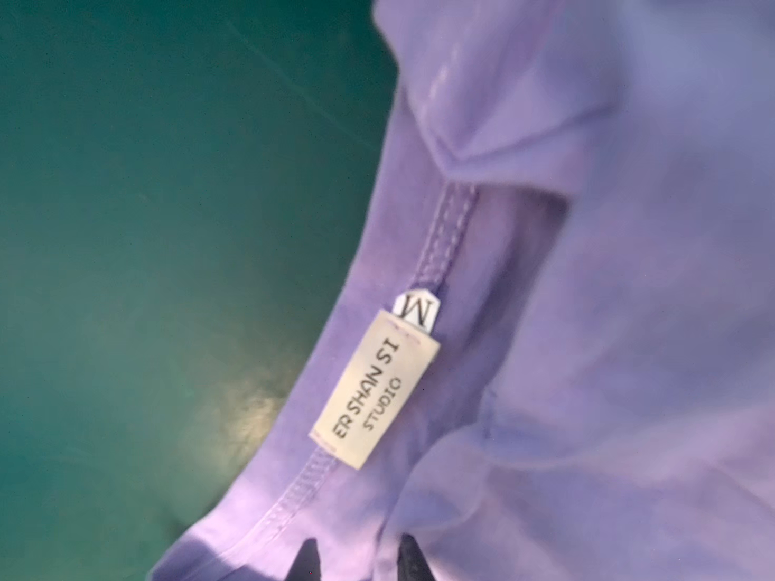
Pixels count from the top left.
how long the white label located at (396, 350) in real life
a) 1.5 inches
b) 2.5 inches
a) 1.5 inches

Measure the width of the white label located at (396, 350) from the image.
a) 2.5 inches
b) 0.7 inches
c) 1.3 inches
b) 0.7 inches

